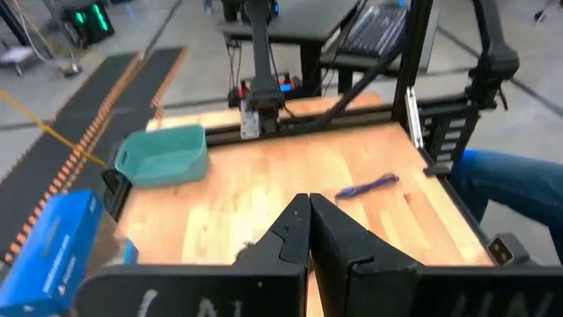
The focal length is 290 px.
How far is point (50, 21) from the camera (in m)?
3.965
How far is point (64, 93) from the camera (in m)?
2.960
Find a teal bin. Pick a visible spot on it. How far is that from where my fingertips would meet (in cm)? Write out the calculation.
Where the fingertips would meet: at (310, 211), depth ≈ 11.0 cm
Teal bin: at (161, 158), depth ≈ 76.3 cm
Ahead = object depth - fingertip depth = 76.3 - 11.0 = 65.3 cm
Right of the fingertips ≈ -33.9 cm
Down from the fingertips ≈ -2.7 cm
Total distance = √(ahead² + right² + down²) = √(65.3² + (-33.9)² + (-2.7)²) = 73.6 cm
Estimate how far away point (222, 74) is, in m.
2.937
